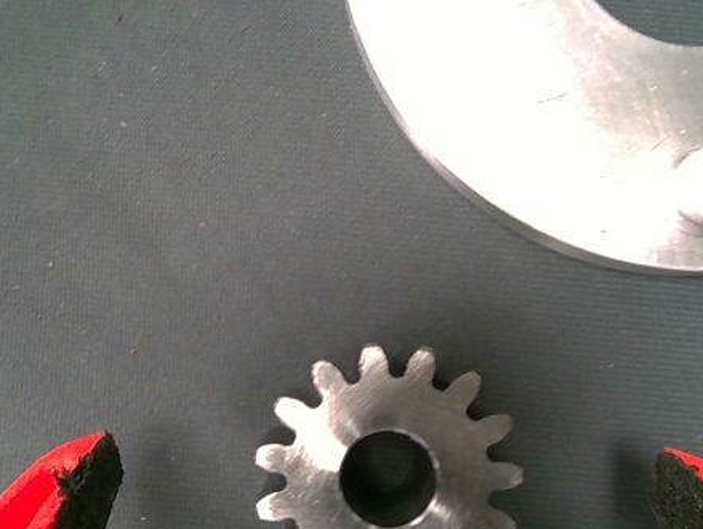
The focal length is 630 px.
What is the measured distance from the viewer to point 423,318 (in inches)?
4.70

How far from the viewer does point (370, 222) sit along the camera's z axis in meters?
0.122

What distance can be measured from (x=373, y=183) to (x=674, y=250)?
0.187ft

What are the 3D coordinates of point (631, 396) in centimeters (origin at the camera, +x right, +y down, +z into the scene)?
(5.3, 2.5, 11.8)

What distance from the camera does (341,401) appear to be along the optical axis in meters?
0.093

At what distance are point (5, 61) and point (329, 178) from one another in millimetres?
69

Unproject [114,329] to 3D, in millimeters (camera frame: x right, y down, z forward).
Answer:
(-45, 12, 117)

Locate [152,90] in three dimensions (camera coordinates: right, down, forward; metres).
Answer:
(-0.039, -0.034, 0.124)

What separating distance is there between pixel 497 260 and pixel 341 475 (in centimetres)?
5.2

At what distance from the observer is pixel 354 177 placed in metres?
0.123

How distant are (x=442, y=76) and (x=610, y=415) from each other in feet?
0.234

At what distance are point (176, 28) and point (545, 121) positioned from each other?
2.91 inches

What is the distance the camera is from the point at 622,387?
0.389ft

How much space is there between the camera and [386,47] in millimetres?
120

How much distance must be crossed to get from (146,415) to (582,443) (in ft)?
0.271

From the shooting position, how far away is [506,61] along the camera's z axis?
4.73 inches

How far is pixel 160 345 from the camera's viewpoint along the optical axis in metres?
0.117

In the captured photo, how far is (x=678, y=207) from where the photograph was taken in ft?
0.381
